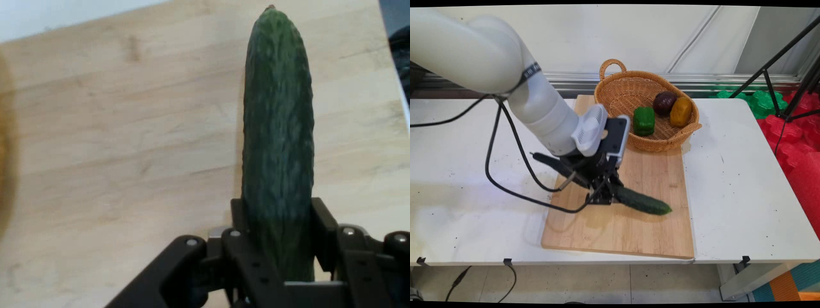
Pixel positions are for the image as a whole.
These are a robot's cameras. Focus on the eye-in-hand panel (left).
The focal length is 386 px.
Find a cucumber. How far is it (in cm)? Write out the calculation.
Pixel: (279, 168)
Edges: (243, 143), (313, 143)
Apparent size = 313 - 243 = 70 px
Actual size ≈ 3.0 cm
Distance from the camera = focal length × actual size / apparent size = 386 × 3.0 / 70 = 16.5 cm
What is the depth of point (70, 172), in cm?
30.1
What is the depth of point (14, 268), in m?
0.297
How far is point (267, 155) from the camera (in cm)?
16.3
